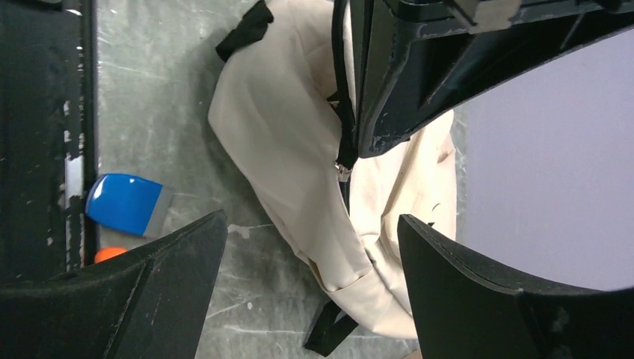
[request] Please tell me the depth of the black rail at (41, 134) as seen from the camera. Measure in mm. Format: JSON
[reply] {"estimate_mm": 223}
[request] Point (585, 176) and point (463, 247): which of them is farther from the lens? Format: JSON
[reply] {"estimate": "point (585, 176)"}
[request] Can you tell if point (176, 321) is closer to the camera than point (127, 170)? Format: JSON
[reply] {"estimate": true}
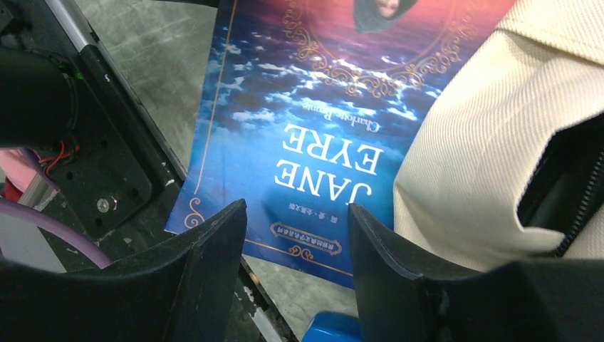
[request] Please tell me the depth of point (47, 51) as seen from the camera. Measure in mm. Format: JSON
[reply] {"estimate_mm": 215}
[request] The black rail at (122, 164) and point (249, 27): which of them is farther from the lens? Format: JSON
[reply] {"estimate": "black rail at (122, 164)"}
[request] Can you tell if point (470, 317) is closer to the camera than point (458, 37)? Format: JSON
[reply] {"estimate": true}
